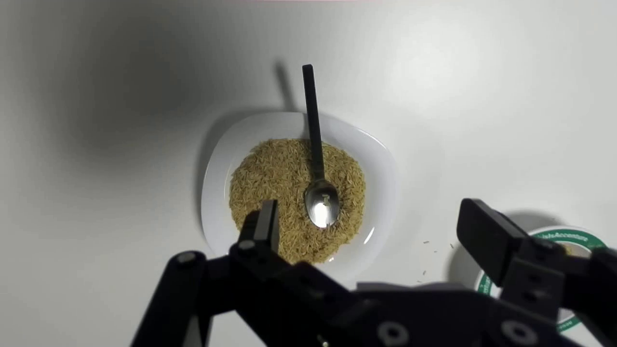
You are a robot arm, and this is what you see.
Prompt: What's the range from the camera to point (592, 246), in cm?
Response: roughly 38.4 centimetres

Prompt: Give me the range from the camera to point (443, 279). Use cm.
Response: roughly 44.7 centimetres

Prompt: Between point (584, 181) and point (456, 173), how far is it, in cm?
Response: roughly 16.0 centimetres

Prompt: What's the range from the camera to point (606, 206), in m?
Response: roughly 0.414 metres

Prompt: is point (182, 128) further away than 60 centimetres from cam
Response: no

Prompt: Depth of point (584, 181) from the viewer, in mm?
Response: roughly 402 millimetres

